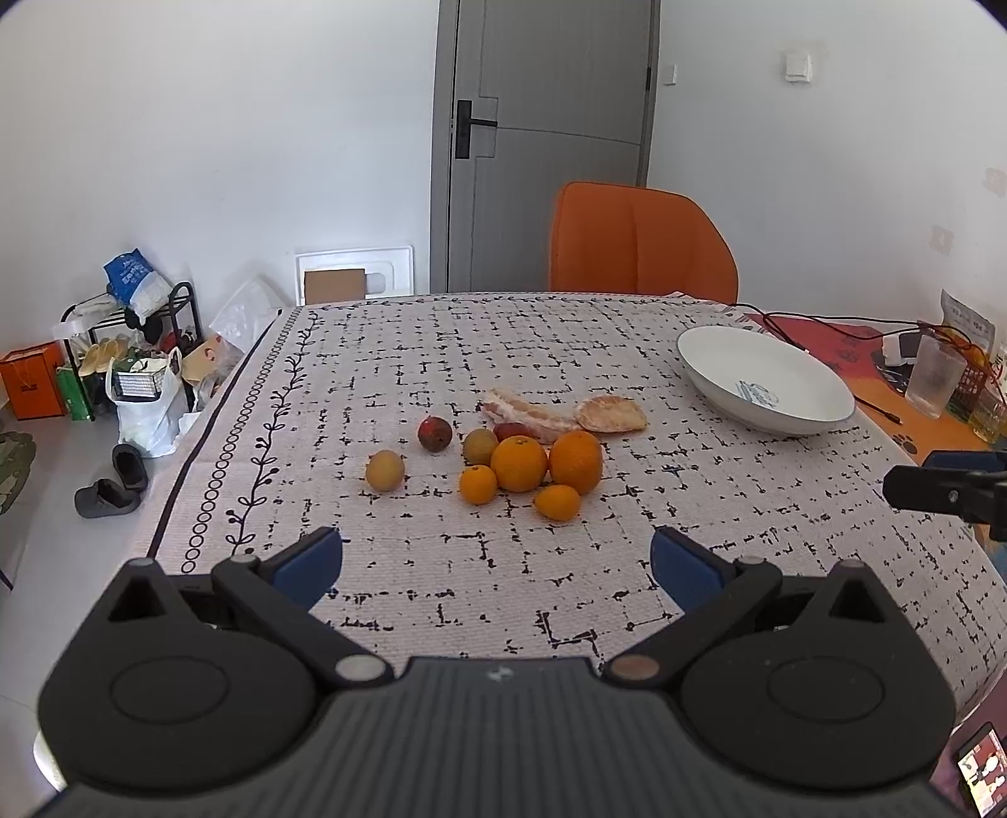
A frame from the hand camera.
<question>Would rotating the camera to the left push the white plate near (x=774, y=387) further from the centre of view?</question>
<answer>yes</answer>
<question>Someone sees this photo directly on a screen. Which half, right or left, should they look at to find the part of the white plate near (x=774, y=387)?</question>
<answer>right</answer>
